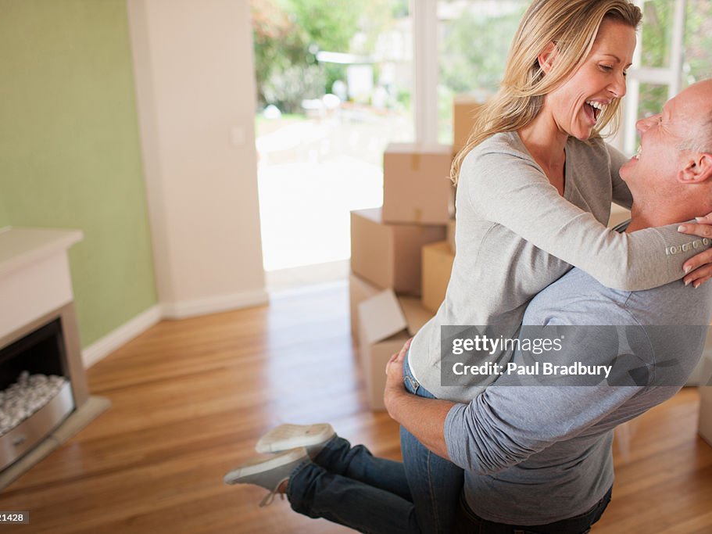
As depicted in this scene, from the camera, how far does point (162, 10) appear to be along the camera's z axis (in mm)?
3438

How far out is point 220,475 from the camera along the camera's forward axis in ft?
7.78

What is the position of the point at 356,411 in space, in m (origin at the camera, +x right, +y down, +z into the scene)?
(0.00, 0.59, 2.78)

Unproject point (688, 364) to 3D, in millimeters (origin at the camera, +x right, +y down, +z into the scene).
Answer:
(510, 150, 1038)

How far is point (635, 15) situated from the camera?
117cm

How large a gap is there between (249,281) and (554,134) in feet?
9.76

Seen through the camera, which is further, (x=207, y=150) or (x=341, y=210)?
(x=341, y=210)

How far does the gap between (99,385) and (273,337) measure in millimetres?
897

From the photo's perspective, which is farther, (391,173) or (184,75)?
(184,75)

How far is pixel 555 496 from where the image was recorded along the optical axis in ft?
4.02

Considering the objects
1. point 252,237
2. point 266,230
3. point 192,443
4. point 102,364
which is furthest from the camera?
point 266,230

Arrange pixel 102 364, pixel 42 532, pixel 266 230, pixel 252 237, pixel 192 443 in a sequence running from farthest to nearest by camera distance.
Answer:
1. pixel 266 230
2. pixel 252 237
3. pixel 102 364
4. pixel 192 443
5. pixel 42 532

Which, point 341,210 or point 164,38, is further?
point 341,210

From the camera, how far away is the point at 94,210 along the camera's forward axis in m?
3.28

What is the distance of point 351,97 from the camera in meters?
4.61

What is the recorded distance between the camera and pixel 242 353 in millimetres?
3377

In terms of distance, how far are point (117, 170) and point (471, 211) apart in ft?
8.93

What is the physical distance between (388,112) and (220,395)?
2.56 meters

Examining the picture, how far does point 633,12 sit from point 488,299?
56 centimetres

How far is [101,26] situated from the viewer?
3246 millimetres

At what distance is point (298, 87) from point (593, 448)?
358 centimetres

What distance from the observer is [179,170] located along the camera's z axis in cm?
368

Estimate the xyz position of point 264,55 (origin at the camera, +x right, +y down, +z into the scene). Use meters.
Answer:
(-0.57, -1.32, 4.24)
